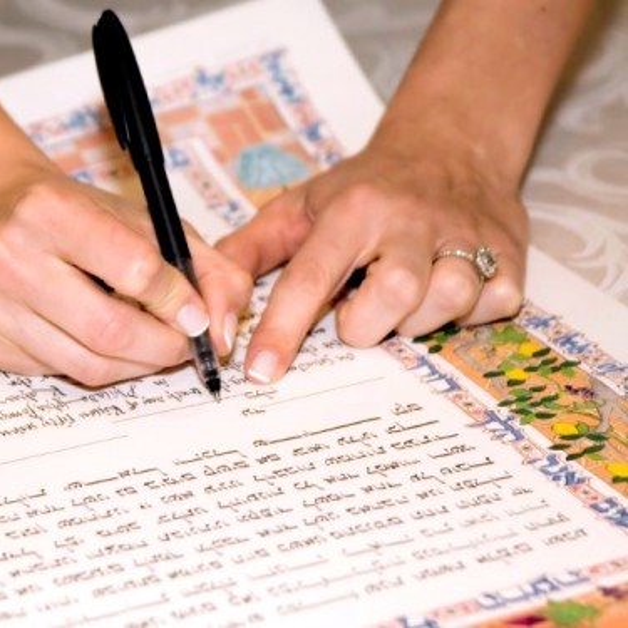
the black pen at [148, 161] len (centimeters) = 12.9
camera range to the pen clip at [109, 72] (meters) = 0.701
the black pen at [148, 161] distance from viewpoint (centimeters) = 70.0
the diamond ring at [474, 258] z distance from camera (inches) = 29.4
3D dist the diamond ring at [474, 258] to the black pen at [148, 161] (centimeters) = 12.4
